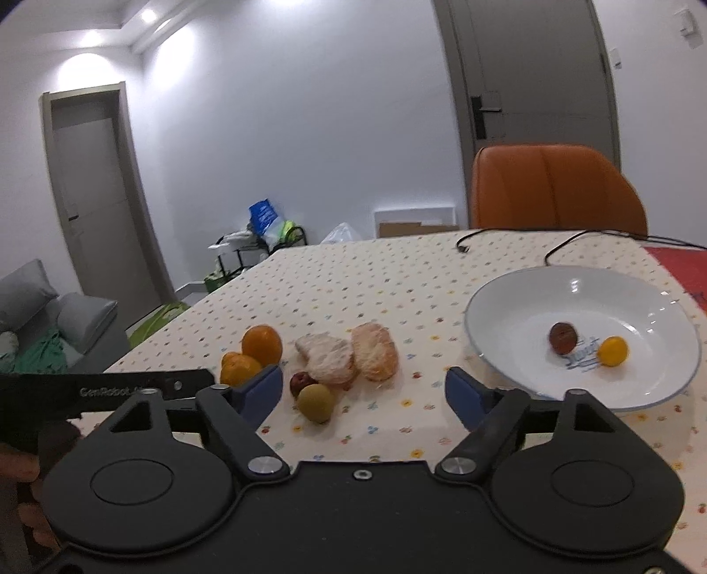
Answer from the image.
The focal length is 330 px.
**Okay, the white plate seen at (508, 309) versus pixel (89, 294): which one's closer to the camera?**
The white plate seen at (508, 309)

**Not the pixel distance, the real one: how far is the dark brown fruit seen at (562, 338) from pixel (537, 206)? (Unit: mm)**
524 millimeters

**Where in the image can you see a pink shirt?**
This photo doesn't show any pink shirt.

**Any small yellow fruit in view? (Y/N)**
Y

**distance camera the yellow-green fruit
(Unit: mm)**
226 millimeters

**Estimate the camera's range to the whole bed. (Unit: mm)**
I can't tell, because I don't see any whole bed.

